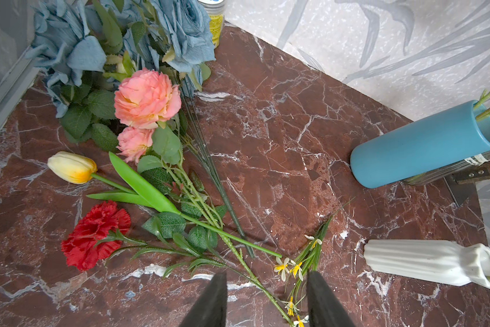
- From the camera's spot, on which side of the pink flower @ 148,102 should I tell someone to look for the white vase, right or left?
= right
- To list the white vase ahead of the pink flower @ 148,102 when naming things across the image from one edge to the other, which edge, right or left, do you begin at?
= right
- To keep clear of the red carnation, should the operator jog the gripper to the left or right, as seen in the camera image?
= right
- From the camera's perspective, should a hand pushing the red carnation sideways away from the gripper start on its right or left side?
= right
